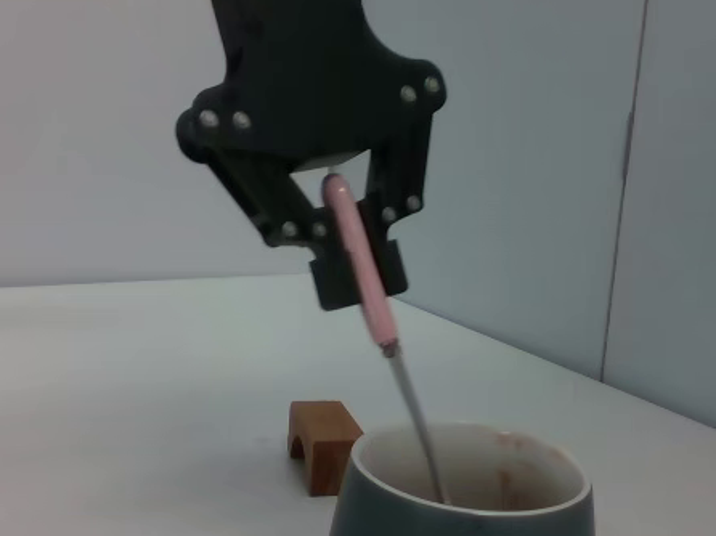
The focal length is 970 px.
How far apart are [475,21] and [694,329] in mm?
326

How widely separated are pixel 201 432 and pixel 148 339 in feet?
0.637

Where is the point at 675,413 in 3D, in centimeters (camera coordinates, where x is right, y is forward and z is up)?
(21.8, 66.9, -10.0)

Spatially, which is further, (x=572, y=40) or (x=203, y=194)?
(x=203, y=194)

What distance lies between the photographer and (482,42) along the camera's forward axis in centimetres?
81.7

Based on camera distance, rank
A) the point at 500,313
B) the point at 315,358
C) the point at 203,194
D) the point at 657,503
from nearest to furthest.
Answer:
the point at 657,503 < the point at 315,358 < the point at 500,313 < the point at 203,194

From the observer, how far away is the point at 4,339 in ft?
2.333

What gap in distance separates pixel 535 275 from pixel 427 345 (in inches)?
4.10

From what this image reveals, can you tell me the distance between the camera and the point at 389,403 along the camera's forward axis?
636 millimetres

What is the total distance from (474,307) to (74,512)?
46.1 cm

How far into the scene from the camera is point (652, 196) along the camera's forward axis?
679 mm

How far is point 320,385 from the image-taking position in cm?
66.2

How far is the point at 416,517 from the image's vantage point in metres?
0.282

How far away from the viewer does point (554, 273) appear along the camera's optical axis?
0.763 meters

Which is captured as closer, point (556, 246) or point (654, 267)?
point (654, 267)

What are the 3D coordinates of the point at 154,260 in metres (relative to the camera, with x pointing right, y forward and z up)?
(-0.196, 0.947, 0.007)

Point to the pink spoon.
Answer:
[365,268]

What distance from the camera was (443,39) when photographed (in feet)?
2.815
